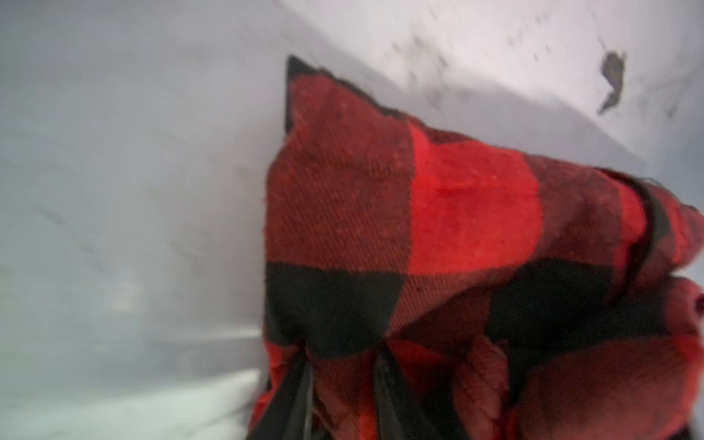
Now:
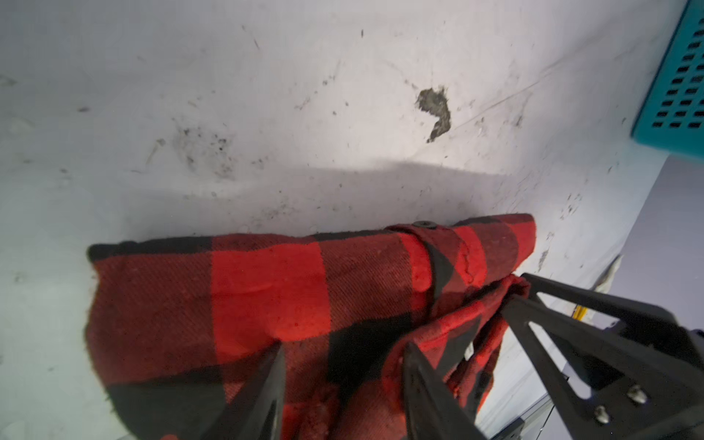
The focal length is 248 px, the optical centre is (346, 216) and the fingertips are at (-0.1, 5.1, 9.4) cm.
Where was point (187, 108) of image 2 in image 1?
[428, 17]
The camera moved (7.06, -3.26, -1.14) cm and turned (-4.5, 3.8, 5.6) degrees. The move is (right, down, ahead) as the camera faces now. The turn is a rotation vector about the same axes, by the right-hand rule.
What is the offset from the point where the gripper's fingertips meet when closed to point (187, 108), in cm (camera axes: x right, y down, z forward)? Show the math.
Same point in image 1: (428, 17)
Lens distortion: small
Without the rotation = (428, 17) rotated by (4.5, -3.8, -5.6) degrees = (394, -20)
Disparity in x = 394 - 187 = 207 px
Pixels from centre = 394 - 346 = 48 px
Depth = (focal length · move right - pixels from centre · move ahead) / disparity = (248 · 7.06 - 48 · (-1.14)) / 207 = (1750.88 - (-54.72)) / 207 = 1805.6 / 207 = 8.7 cm
Right of the camera ≈ -5.6 cm
Down from the camera ≈ -3.6 cm
Offset = (right, down, depth) - fingertips = (-5.6, -3.6, 8.7) - (-0.1, 5.1, 9.4) = (-5.5, -8.7, -0.7) cm
Between the fingers? no
